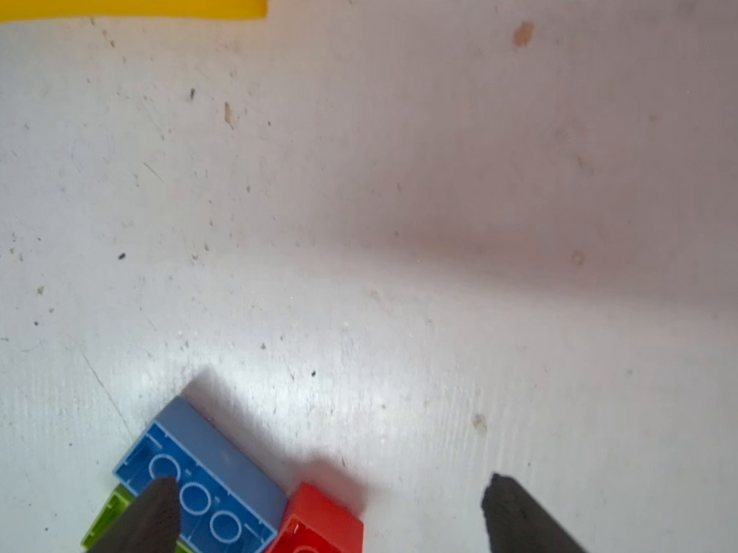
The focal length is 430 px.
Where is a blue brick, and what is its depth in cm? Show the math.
Position in the image: (234, 502)
Opposite edges: (144, 433), (266, 547)
Size in the image = √((266 − 144)² + (547 − 433)²) = 167 px
Real size ≈ 6.3 cm
Depth = focal length × real size / size in the image = 430 × 6.3 / 167 = 16.2 cm
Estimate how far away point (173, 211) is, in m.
0.18
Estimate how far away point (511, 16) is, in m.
0.15
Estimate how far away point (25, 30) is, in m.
0.17
